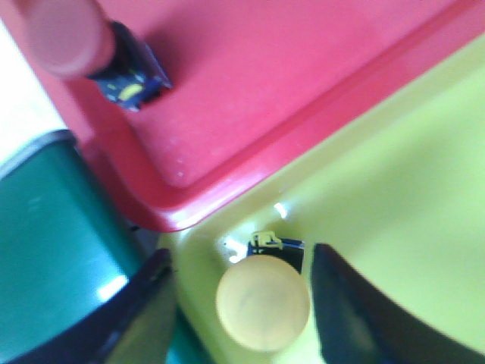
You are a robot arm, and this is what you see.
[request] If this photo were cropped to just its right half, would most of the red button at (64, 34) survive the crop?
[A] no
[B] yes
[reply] [A] no
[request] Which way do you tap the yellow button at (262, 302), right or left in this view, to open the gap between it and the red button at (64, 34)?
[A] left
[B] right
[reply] [B] right
